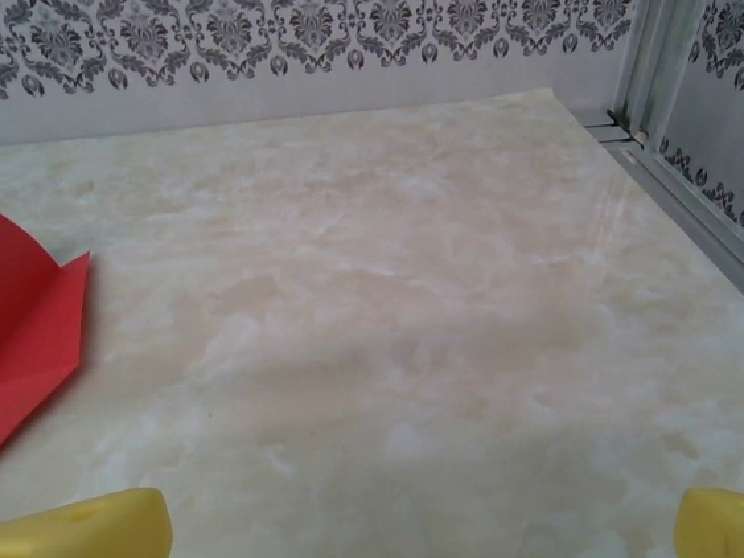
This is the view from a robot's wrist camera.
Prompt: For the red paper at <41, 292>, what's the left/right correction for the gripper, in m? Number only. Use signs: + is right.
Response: -0.193

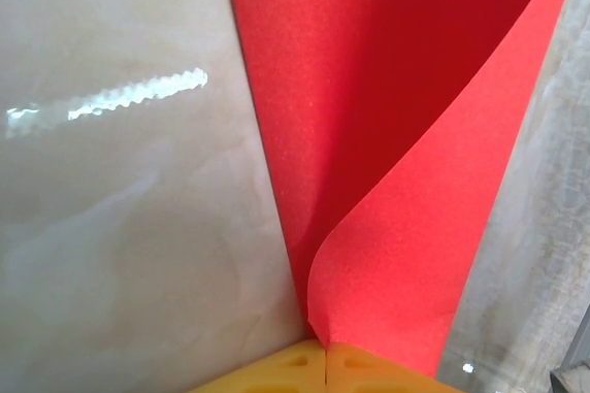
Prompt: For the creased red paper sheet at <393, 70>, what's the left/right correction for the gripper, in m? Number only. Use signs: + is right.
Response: +0.013

